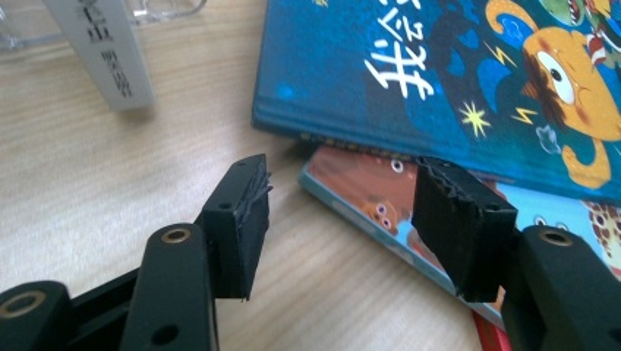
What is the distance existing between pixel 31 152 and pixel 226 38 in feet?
0.30

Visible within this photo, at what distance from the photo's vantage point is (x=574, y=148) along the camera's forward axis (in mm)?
169

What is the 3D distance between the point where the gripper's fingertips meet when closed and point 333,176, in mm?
10

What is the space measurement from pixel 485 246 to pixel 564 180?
126 mm

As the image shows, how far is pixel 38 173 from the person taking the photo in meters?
0.11

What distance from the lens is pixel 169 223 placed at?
0.12 metres

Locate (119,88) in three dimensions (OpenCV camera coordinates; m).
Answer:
(-0.064, -0.029, 0.106)

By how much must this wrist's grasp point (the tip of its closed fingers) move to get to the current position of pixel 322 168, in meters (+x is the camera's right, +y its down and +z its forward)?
(-0.005, -0.005, 0.009)

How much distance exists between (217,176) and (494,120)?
0.433 ft

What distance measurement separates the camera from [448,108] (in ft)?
0.48

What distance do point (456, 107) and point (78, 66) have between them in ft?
0.53

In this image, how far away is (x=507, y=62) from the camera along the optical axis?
17.3 cm

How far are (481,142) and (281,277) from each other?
10.6 cm

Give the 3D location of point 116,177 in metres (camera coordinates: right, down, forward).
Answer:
(-0.071, 0.001, 0.115)

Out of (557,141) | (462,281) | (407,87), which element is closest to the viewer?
(462,281)

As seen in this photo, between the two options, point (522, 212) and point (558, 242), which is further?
point (522, 212)

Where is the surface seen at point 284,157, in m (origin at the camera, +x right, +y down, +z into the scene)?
(-0.011, -0.008, 0.141)

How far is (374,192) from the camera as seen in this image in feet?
0.41

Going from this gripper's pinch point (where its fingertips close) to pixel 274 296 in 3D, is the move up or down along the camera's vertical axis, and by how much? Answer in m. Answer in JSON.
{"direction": "down", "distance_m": 0.043}

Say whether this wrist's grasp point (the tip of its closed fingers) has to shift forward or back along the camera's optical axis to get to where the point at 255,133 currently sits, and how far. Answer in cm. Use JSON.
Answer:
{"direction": "forward", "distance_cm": 2.8}

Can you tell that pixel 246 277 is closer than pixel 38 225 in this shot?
Yes

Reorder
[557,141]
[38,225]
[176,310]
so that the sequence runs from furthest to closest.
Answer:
1. [557,141]
2. [38,225]
3. [176,310]

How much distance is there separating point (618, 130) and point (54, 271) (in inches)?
11.30

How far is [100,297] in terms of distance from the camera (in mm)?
62

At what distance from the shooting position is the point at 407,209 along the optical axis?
0.418ft

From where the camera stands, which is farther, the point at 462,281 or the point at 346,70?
the point at 346,70

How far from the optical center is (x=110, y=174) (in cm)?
11.5
